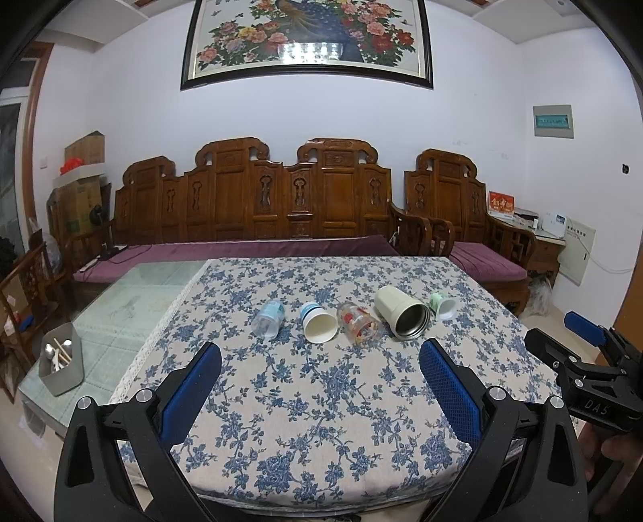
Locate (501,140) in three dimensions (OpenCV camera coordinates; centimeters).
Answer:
(148.7, -109.0, 140.8)

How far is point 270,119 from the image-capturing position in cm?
138.0

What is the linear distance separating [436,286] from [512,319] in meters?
0.278

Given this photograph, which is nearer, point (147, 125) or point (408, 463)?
point (408, 463)

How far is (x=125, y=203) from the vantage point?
4.717 feet

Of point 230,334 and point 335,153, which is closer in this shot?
point 230,334

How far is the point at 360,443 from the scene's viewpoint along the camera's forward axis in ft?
0.966

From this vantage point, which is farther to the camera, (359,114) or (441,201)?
(441,201)

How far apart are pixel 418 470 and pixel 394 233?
1.349m

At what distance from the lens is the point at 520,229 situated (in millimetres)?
1183

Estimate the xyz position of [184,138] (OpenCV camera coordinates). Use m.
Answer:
(-0.972, -0.960, 1.372)

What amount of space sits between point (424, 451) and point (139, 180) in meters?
2.142

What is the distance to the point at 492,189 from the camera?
5.040 feet

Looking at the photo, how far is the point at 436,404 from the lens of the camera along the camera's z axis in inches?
13.65

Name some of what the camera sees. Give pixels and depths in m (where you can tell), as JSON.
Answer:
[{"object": "small clear plastic bottle-like cup", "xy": [267, 319]}, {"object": "white paper cup", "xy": [318, 328], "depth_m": 0.500}, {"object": "grey utensil box", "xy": [61, 363]}, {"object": "carved wooden sofa", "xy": [257, 209], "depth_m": 1.518}, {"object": "blue-flowered tablecloth", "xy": [322, 402], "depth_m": 0.365}, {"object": "large cream steel-lined cup", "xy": [402, 312], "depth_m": 0.474}]

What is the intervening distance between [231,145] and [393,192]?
3.763 ft

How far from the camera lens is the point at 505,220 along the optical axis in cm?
146.3

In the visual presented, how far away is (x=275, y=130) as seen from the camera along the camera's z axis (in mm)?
1411
